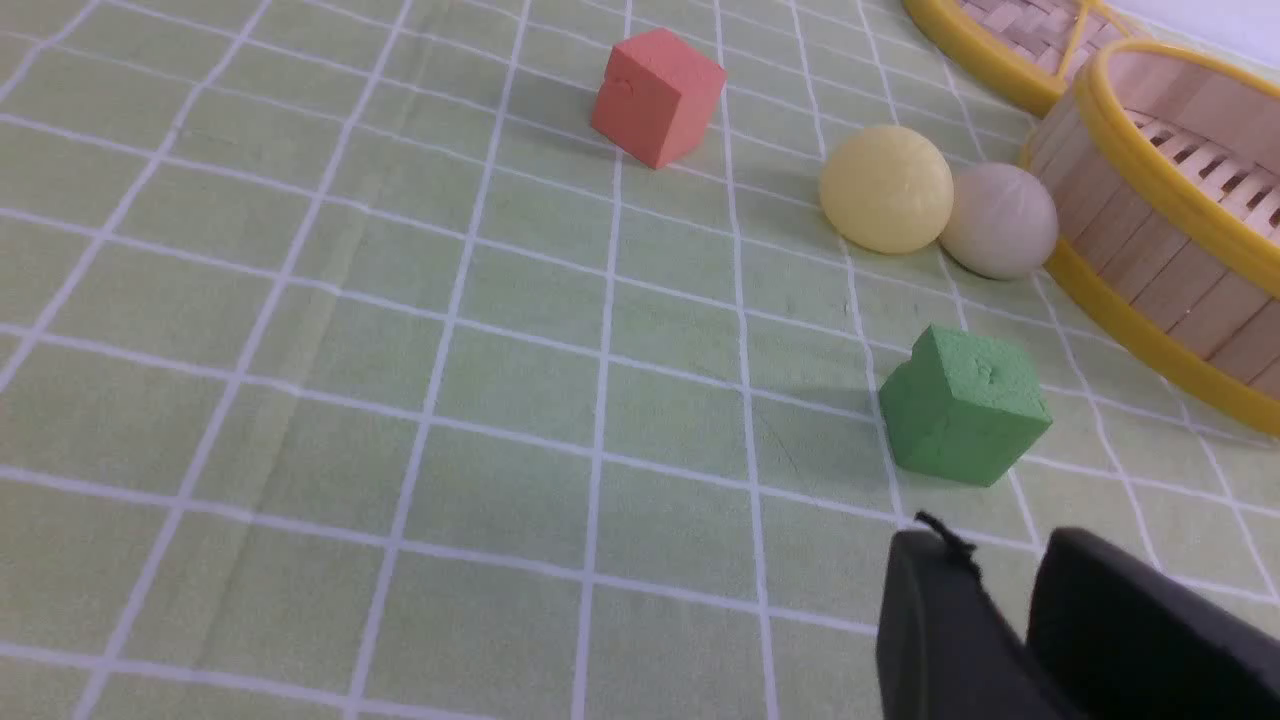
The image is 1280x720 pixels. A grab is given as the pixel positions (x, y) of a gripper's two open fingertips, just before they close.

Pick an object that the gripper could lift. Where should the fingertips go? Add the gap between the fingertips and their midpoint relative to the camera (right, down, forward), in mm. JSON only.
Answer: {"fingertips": [[843, 409], [1053, 463]], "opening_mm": 76, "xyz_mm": [99, 21, 293]}

